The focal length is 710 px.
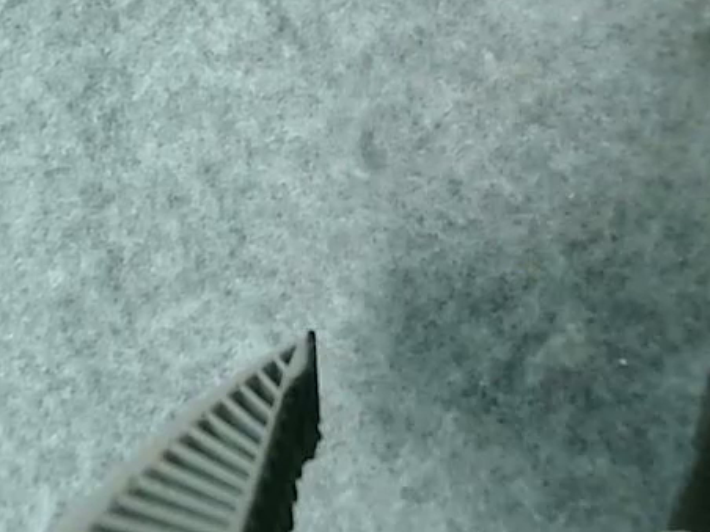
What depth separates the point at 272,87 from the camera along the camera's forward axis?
146 millimetres

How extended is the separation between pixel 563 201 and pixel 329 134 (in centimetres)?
4.8

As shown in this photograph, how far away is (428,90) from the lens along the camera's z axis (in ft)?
0.450

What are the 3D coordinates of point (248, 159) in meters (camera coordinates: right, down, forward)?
(-0.022, -0.022, 0.146)

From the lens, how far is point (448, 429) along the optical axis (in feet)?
0.446

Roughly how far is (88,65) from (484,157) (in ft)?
0.308

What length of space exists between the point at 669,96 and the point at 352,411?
8.4 cm

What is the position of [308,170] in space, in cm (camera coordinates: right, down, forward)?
(-0.9, -1.9, 14.2)

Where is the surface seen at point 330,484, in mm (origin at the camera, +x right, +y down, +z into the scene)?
(-5, 43, 141)

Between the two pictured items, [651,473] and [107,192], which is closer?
[651,473]

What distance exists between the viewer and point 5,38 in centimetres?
17.5

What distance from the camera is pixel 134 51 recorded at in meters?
0.159

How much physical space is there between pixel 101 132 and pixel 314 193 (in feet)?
0.171

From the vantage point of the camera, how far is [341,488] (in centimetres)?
14.1

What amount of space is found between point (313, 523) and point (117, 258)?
0.223 feet

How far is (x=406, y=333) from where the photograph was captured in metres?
0.138

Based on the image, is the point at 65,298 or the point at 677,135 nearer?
the point at 677,135

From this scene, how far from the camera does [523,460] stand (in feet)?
0.435

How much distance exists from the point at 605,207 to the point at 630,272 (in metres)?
0.012

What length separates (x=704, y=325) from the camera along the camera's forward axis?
12.5cm
